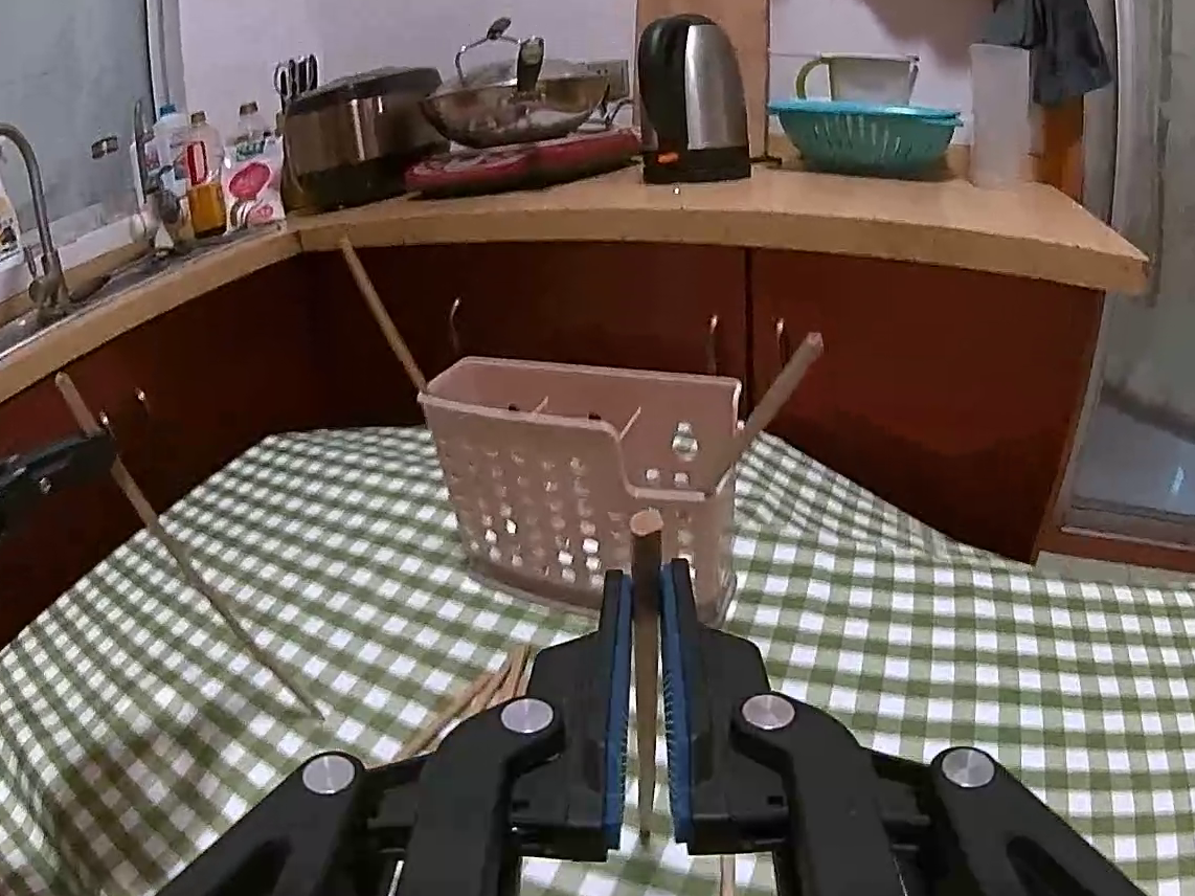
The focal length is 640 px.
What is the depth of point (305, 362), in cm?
96.5
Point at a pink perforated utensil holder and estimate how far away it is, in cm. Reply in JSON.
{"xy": [553, 454], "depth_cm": 34.8}
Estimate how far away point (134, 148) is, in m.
0.962
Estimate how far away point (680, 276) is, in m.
0.685
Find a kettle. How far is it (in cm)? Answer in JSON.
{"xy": [686, 62], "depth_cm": 71.0}
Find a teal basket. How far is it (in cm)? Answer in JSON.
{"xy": [837, 137], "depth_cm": 80.4}
